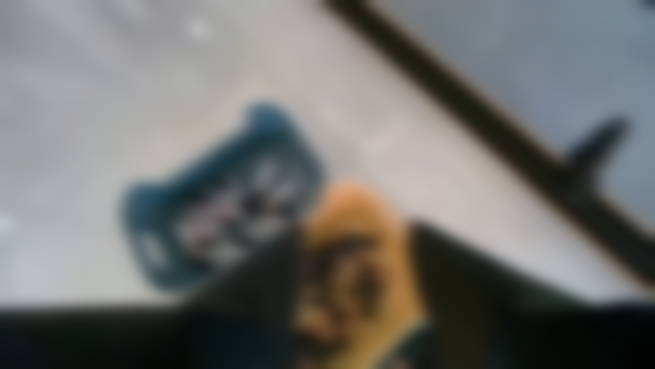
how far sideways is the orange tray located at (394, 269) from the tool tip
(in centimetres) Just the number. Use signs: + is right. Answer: 4.5
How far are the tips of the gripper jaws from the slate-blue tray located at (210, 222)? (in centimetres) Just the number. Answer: 22.5
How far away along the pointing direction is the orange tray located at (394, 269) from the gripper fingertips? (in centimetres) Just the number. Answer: 12.9
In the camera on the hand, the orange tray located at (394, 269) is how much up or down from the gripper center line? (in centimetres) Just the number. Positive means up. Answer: -10.1
